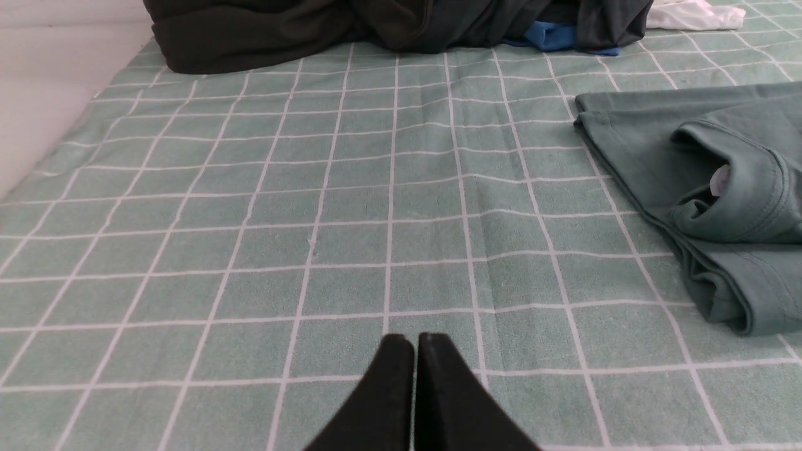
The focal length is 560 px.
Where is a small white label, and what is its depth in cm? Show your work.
Location: (719, 180)
Edges: (712, 195), (727, 164)
Apparent span = sqrt((727 - 712)**2 + (195 - 164)**2) = 34 px
Physical span ~ 1.8 cm
Depth = focal length * physical span / apparent span = 560 * 1.8 / 34 = 29.6 cm
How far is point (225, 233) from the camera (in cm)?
36.4
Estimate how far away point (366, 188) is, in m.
0.391
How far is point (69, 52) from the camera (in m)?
0.675
